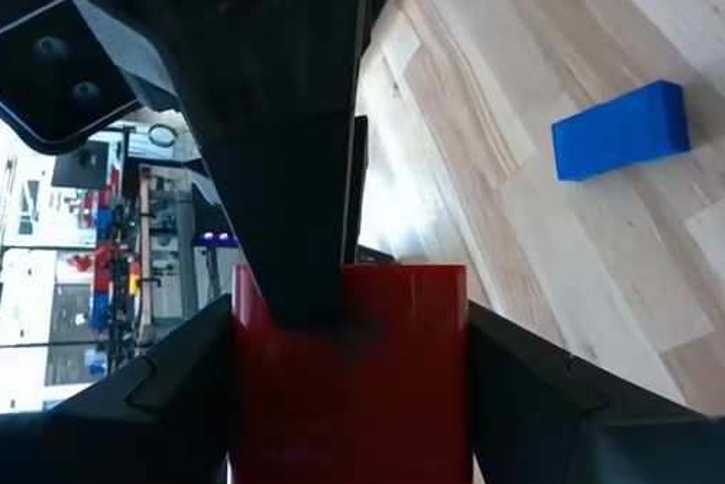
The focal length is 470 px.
Width-wise, the blue block at pixel [621, 129] comes in at 3.3 centimetres.
The blue block at pixel [621, 129] has a depth from the camera of 23.2 centimetres.
The distance from the blue block at pixel [621, 129] to the red block at pixel [349, 364] is 22.4 centimetres.
